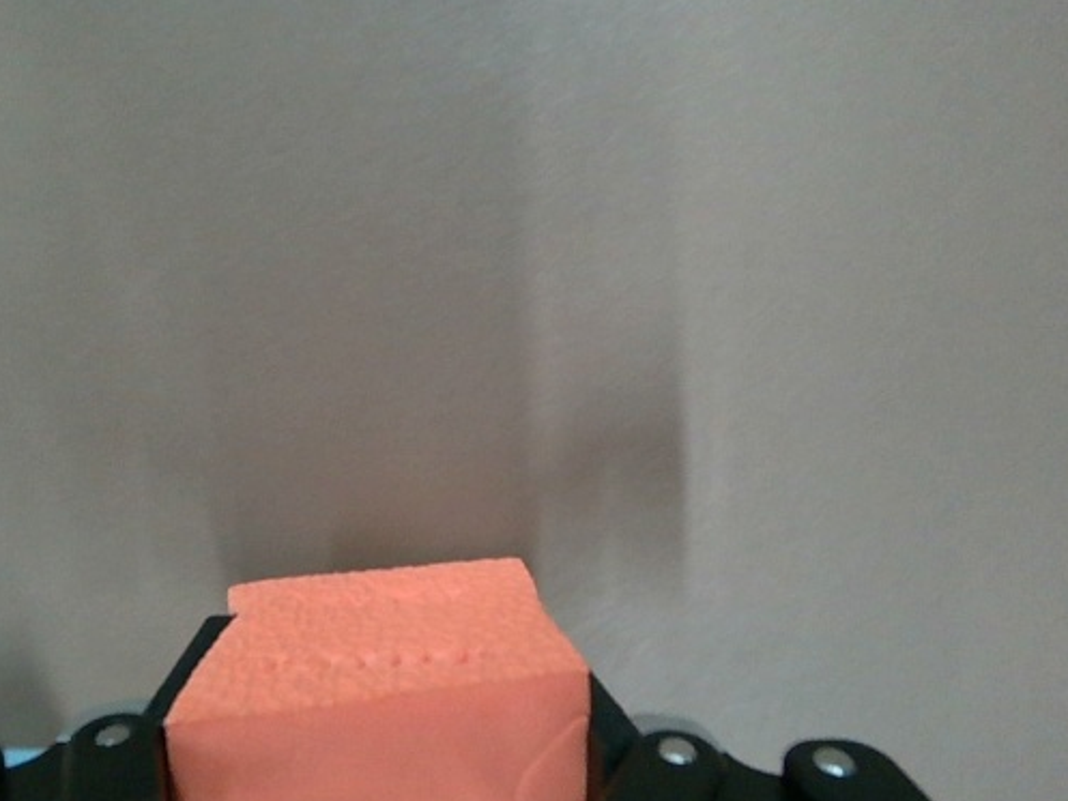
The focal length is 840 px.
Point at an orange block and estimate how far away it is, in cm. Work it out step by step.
Location: (379, 729)
Opposite edges: (166, 724), (585, 724)
Apparent size = 585 - 166 = 419 px
True size ~ 5.8 cm
Depth = focal length * true size / apparent size = 840 * 5.8 / 419 = 11.6 cm
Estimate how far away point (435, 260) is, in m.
0.174
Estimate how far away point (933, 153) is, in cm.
16.8
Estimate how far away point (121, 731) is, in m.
0.115
